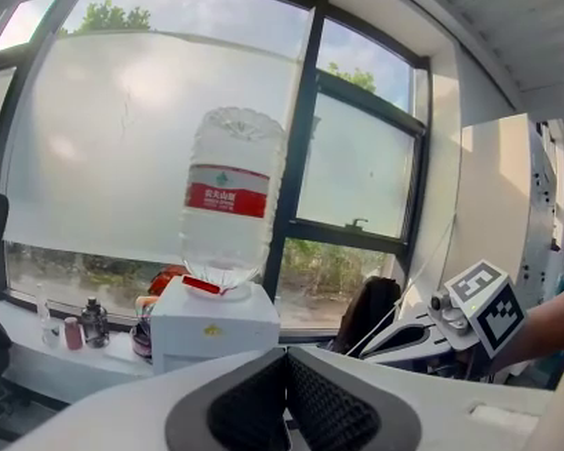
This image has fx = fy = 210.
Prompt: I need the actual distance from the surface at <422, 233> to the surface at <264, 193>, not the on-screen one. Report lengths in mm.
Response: Somewhere around 1227 millimetres.

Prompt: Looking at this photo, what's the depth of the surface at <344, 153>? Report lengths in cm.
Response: Roughly 115.3 centimetres from the viewpoint.

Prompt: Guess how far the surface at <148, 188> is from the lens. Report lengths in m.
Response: The depth is 0.934 metres.

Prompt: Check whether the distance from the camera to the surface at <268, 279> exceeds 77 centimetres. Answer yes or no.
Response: yes

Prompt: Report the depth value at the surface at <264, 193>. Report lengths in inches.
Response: 19.1 inches from the camera.

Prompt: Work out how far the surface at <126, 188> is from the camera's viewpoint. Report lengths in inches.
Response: That's 35.6 inches.

